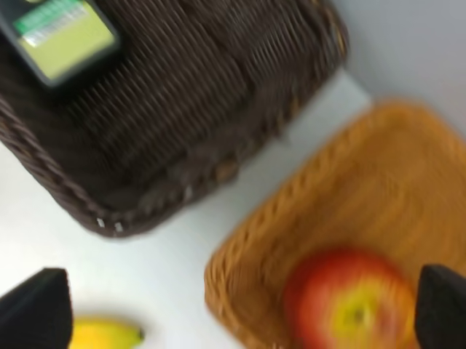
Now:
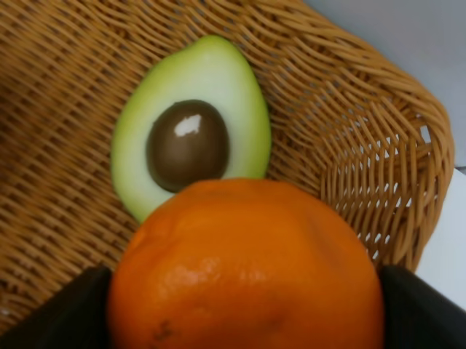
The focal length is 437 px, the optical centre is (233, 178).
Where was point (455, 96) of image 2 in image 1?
out of view
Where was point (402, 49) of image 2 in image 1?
out of view
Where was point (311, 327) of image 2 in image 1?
out of view
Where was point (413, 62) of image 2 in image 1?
out of view
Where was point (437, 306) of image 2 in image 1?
on the gripper
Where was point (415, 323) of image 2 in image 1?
on the gripper
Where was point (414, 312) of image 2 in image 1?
on the gripper
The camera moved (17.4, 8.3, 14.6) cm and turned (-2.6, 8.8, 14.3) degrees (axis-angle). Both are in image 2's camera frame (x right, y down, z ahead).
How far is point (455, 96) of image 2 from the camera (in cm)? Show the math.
In image 1: out of view, so can't triangulate
Estimated depth ≈ 22.1 cm
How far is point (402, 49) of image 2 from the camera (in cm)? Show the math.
In image 1: out of view, so can't triangulate
Estimated depth ≈ 20.8 cm
